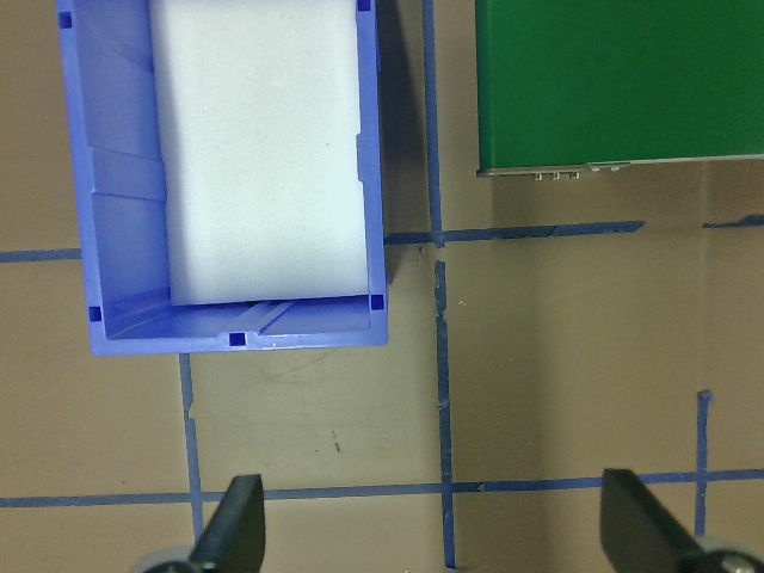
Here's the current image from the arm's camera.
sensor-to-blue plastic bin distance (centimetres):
38.9
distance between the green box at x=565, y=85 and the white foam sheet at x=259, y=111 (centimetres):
24.3
